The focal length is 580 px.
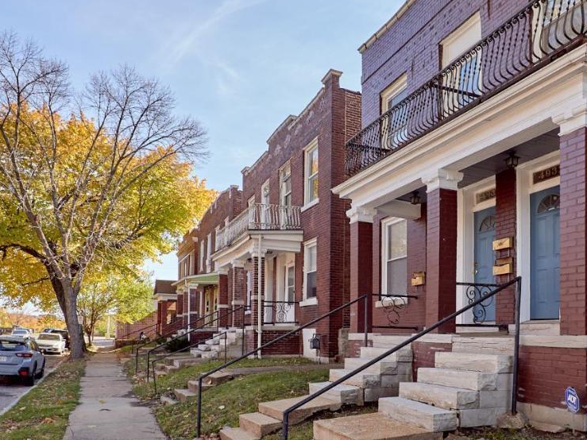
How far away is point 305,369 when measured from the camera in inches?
438

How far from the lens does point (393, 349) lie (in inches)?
236

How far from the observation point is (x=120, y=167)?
26749 millimetres

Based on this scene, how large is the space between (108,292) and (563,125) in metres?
45.4

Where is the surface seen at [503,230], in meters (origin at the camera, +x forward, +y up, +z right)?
(8.98, -0.17, 3.28)

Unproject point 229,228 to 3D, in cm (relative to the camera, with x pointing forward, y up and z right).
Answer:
(2164, -33, -242)

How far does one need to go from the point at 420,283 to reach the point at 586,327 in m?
5.44

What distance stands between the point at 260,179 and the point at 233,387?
1223 centimetres

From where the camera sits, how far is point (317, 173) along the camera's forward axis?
55.0 feet

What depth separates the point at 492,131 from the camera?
7.37 meters

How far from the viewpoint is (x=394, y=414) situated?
20.3 feet

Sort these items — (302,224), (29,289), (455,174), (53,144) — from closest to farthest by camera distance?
1. (455,174)
2. (302,224)
3. (53,144)
4. (29,289)

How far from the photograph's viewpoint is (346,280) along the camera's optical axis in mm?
15145

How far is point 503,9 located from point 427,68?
2140 mm

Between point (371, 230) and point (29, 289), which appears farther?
point (29, 289)

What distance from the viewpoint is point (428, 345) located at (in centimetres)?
776

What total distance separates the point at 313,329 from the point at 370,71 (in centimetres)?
684

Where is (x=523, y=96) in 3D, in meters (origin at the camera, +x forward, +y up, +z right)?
(6.67, 1.41, 2.64)

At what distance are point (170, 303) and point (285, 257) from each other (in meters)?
24.8

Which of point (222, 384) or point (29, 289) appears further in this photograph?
point (29, 289)

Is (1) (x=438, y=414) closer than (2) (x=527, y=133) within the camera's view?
Yes

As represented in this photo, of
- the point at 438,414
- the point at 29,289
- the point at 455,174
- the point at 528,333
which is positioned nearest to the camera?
the point at 438,414

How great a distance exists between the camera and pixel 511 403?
6085 mm
